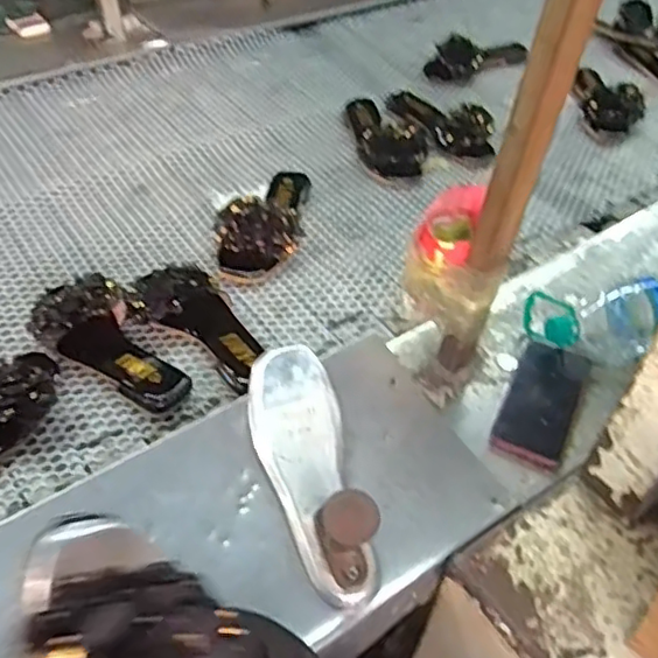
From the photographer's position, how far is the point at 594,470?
0.656 meters

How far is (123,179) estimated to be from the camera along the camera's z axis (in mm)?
1049

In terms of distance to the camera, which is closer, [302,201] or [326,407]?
[326,407]

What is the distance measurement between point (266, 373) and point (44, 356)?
27.2 centimetres

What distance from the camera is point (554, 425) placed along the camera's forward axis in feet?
2.403

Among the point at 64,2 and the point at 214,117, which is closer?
the point at 214,117

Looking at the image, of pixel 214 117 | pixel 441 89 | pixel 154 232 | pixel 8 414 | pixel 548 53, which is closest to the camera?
pixel 548 53

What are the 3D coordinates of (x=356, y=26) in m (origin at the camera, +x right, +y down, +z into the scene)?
(0.061, -0.679, 1.546)

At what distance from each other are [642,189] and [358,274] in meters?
0.520

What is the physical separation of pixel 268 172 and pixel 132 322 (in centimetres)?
38.9

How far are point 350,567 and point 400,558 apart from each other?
5.7 cm

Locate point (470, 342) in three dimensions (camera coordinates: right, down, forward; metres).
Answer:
(0.152, 0.014, 0.742)

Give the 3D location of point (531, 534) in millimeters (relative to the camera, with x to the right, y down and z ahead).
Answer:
(189, 192, 642)

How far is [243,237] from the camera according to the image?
899 mm

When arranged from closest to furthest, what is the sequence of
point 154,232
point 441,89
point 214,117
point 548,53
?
point 548,53, point 154,232, point 214,117, point 441,89

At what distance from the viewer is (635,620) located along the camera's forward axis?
0.590 m

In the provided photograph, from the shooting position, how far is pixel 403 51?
157.4 centimetres

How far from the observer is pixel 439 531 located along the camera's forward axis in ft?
2.130

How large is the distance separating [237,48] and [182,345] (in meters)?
0.790

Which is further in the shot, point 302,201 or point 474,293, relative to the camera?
point 302,201

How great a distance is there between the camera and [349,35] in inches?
56.55

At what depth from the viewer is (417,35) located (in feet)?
5.130

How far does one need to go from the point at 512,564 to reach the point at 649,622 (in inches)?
4.71
